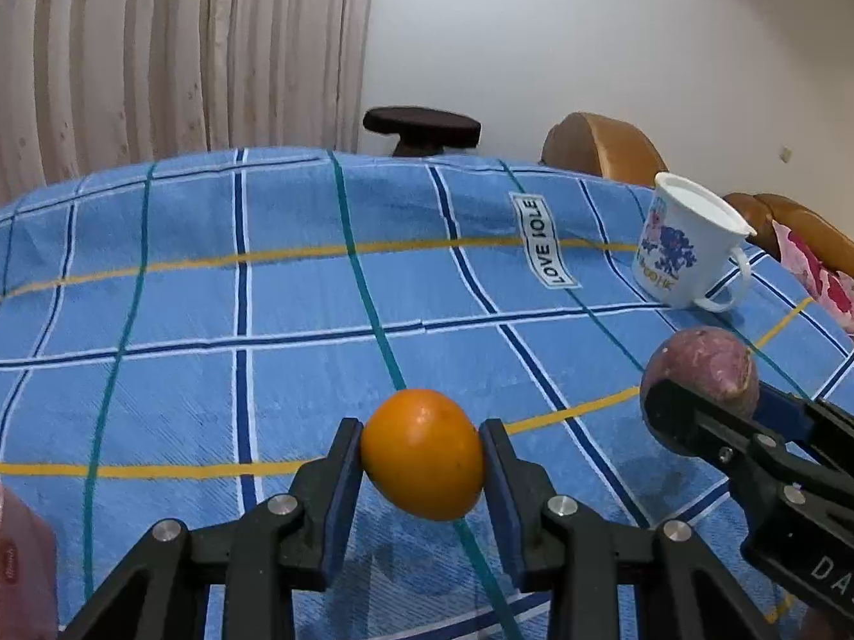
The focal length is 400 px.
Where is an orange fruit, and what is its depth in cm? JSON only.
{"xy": [424, 453], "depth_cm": 10.1}
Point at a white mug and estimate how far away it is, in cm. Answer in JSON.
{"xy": [686, 243], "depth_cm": 25.9}
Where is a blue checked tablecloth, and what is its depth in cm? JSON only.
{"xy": [189, 285], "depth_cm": 23.0}
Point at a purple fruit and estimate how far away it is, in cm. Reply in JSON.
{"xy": [702, 365], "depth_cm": 11.1}
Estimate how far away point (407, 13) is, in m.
1.82
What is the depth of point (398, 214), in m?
0.28
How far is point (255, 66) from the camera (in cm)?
123.3
